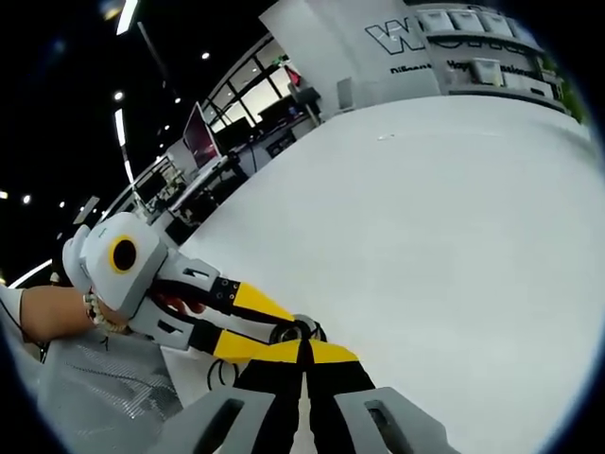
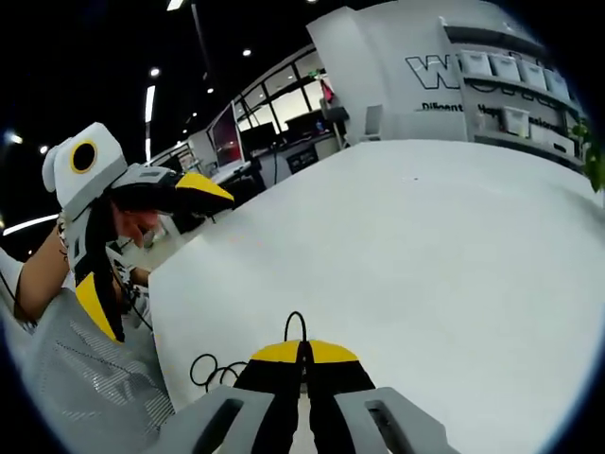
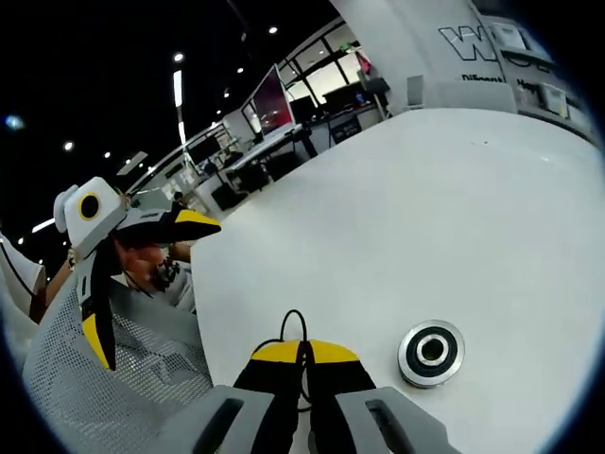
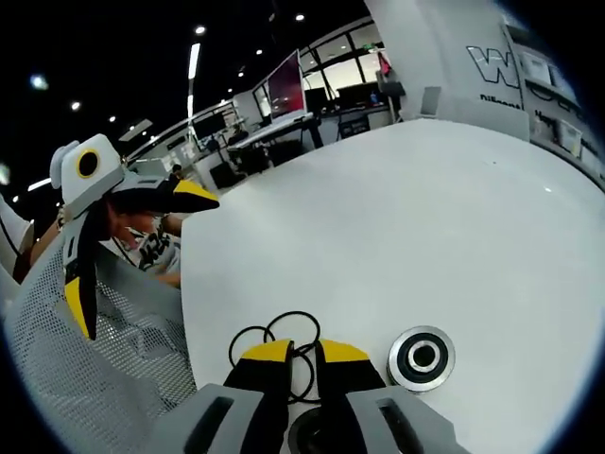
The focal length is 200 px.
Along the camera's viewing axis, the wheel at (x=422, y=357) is 8.2 cm out.
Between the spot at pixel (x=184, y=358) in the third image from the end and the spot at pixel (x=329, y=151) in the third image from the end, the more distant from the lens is the spot at pixel (x=329, y=151) in the third image from the end.
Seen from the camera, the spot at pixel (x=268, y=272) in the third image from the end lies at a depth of 28.8 cm.
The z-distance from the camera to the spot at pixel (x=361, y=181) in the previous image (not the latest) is 32.9 cm.
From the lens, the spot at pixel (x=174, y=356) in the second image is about 19.3 cm away.
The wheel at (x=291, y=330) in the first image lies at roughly 13.6 cm from the camera.
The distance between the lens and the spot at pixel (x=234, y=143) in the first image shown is 230.6 cm.
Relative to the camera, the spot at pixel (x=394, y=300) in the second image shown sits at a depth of 18.3 cm.
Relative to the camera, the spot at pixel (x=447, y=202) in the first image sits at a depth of 17.7 cm.
